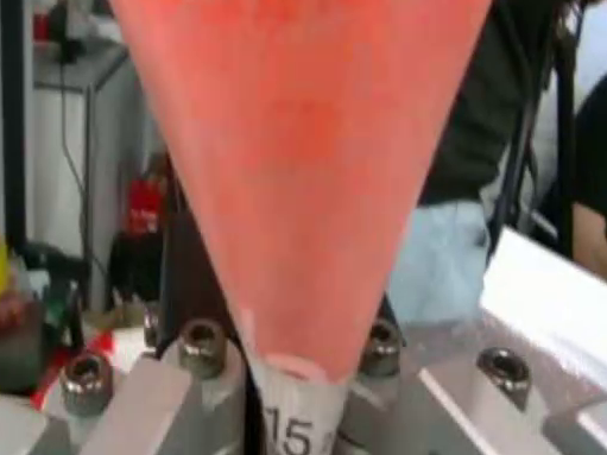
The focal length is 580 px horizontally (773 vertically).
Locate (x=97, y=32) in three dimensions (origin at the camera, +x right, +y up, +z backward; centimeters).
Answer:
(-75.4, 53.8, -200.2)

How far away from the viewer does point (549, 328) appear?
0.291 m

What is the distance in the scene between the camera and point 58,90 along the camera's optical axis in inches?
60.68

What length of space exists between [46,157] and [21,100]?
1.229ft

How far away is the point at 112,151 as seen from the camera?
1.989 metres

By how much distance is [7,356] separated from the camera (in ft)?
2.843

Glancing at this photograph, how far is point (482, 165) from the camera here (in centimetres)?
96.8

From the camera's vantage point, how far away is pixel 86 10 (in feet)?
6.373

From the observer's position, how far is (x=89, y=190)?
5.564 feet

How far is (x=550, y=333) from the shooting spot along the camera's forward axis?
0.291 meters

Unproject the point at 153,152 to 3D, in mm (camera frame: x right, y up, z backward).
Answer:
(-754, 282, -2804)

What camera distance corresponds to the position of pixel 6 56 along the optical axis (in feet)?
3.780

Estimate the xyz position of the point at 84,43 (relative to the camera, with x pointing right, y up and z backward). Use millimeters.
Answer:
(-739, 469, -1839)
